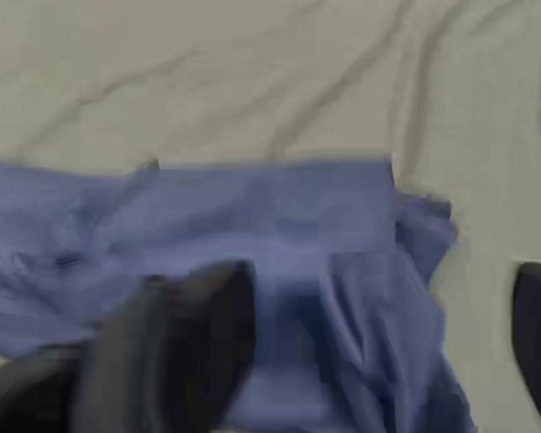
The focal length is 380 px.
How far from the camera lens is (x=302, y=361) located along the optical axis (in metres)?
0.176

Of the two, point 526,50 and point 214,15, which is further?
point 214,15

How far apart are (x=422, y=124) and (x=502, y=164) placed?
2.74 inches

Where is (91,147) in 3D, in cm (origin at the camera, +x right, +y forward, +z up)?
(-15.9, 32.0, 4.9)

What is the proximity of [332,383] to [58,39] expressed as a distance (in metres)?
0.574

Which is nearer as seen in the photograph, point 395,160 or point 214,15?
point 395,160

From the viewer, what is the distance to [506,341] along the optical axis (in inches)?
6.60

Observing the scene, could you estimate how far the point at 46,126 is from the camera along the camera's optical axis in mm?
352

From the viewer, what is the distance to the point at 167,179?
265mm

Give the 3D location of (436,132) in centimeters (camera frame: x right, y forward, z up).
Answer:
(12.2, 26.0, 6.0)

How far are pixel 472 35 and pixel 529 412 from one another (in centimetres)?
35.6

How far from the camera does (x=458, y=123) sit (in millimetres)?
260

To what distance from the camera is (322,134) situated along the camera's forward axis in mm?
281

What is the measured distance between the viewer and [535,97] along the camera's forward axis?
0.257 meters

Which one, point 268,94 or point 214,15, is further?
point 214,15

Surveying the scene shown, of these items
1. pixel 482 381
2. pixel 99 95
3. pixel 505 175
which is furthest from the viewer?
pixel 99 95

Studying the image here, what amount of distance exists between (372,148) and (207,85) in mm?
173

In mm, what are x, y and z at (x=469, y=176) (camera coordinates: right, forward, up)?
(131, 230, 22)

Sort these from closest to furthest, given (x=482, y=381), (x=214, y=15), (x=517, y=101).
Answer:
1. (x=482, y=381)
2. (x=517, y=101)
3. (x=214, y=15)

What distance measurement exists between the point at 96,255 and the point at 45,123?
0.636ft

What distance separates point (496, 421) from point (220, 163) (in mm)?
236

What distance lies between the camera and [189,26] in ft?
1.429

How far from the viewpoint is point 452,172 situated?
23.6cm
